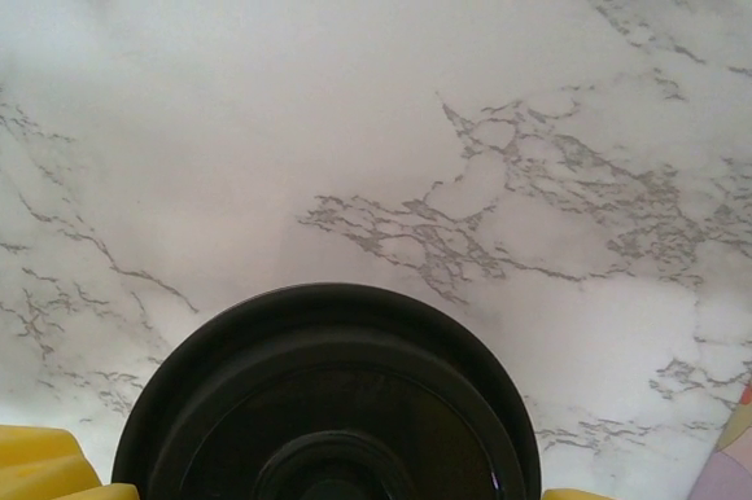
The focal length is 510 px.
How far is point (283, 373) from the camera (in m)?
0.094
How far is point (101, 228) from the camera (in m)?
0.185
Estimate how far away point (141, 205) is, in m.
0.181
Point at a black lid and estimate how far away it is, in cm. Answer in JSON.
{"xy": [329, 456], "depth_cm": 9.2}
